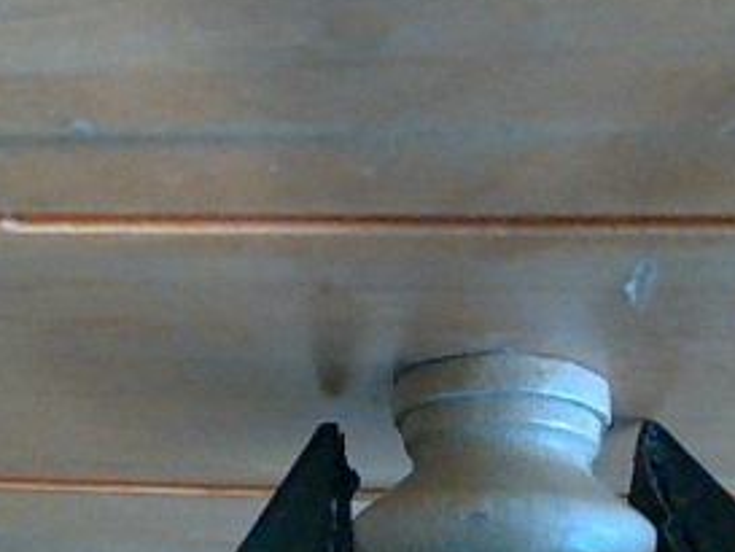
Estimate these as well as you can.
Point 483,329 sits 0.08 m from the camera.
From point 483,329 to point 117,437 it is 0.05 m.
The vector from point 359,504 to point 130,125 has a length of 0.06 m.
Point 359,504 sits 0.11 m from the camera.
